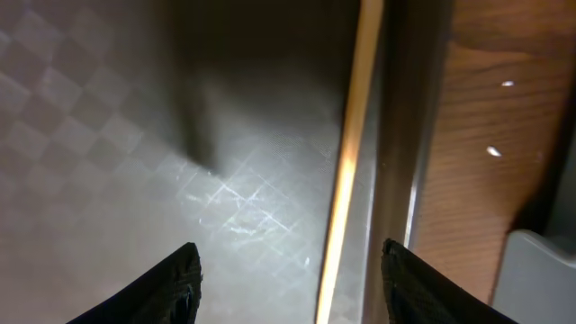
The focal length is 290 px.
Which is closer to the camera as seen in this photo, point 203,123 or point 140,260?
point 203,123

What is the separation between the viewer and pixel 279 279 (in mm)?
151

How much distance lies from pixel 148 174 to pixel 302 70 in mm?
76

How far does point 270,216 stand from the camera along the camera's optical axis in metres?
0.135

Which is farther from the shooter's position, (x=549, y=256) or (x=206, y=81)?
(x=549, y=256)

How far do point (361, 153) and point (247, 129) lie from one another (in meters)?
0.049

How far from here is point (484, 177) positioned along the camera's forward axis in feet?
0.451

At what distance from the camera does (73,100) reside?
0.108 m

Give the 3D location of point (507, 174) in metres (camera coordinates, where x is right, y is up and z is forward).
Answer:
(0.105, -0.006, 0.138)

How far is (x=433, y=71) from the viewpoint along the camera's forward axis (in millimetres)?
115

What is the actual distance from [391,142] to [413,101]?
19mm

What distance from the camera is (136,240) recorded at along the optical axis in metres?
0.135

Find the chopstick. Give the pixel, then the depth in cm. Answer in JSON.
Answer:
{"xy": [353, 153], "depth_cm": 12.2}

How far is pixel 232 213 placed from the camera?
133 millimetres

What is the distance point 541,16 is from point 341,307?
0.161m

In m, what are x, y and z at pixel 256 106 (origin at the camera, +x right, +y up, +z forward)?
(-0.012, 0.021, 0.115)

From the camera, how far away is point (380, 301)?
15.3cm
